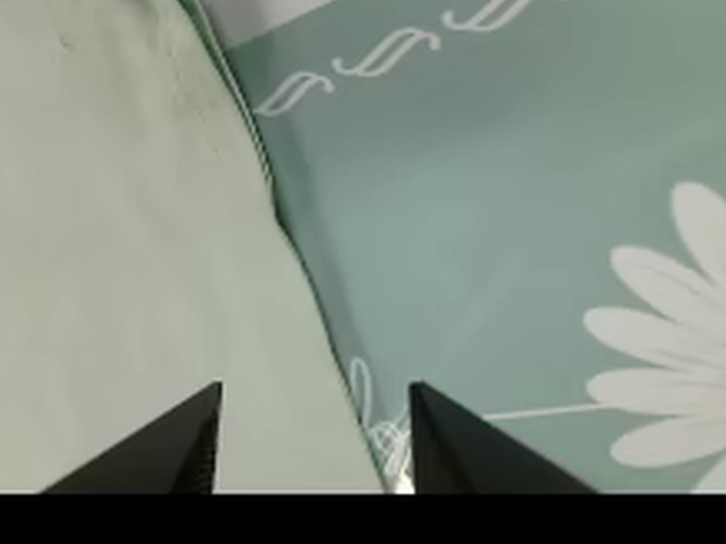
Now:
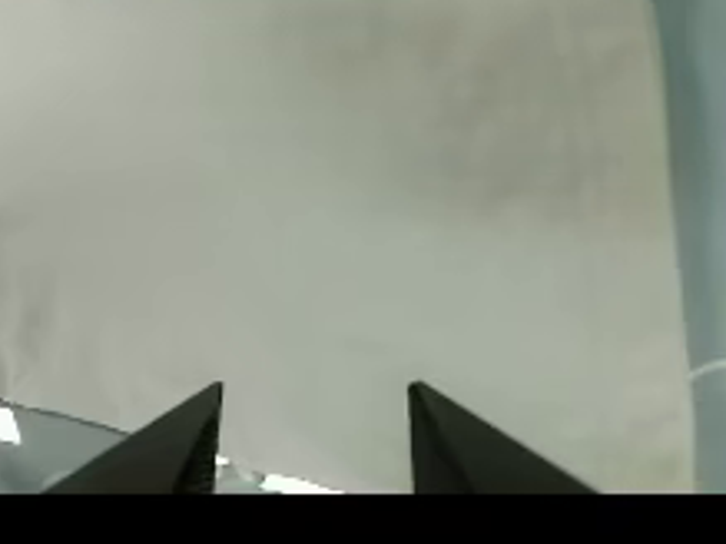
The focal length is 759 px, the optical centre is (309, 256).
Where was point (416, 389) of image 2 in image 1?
on the gripper
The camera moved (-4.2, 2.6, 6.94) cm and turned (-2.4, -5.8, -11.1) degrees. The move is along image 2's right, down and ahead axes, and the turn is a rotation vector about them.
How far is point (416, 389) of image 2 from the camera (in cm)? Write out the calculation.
Match in image 1: it moves with the camera, so can't triangulate
Estimated depth ≈ 18.9 cm
